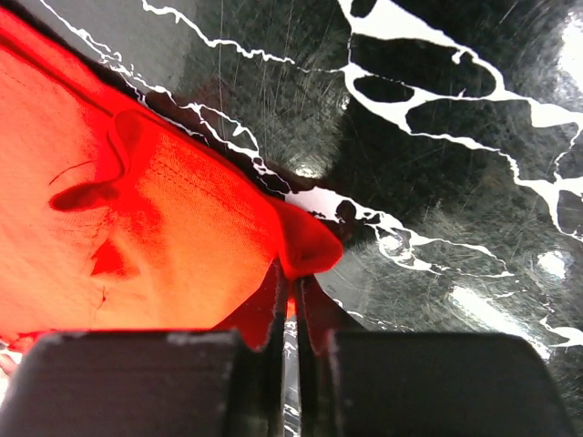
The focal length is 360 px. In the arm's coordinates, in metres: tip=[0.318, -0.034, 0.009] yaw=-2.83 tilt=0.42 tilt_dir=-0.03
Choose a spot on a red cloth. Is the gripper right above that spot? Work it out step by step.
Red cloth: at (132, 229)
Spot straight below the gripper: (293, 264)
Gap right in the image ≈ -0.083 m
Gap up in the image ≈ -0.005 m (as if seen from straight overhead; perspective puts the point's pixel above the landing spot)
Image right, in the arm's axes = (cos(yaw), sin(yaw)) = (cos(-2.83), sin(-2.83)) = (-0.952, -0.307)
Image up, in the arm's axes = (-sin(yaw), cos(yaw)) = (0.307, -0.952)
Move = gap right × image right + gap up × image up = -0.083 × (-0.952, -0.307) + (-0.005) × (0.307, -0.952) = (0.077, 0.030) m
Goal = tip + move = (0.318, -0.034) + (0.077, 0.030) = (0.395, -0.004) m
Length of the move = √(0.077² + 0.030²) = 0.083 m
Lined up (within 0.02 m)? 0.083 ≥ 0.02, so no
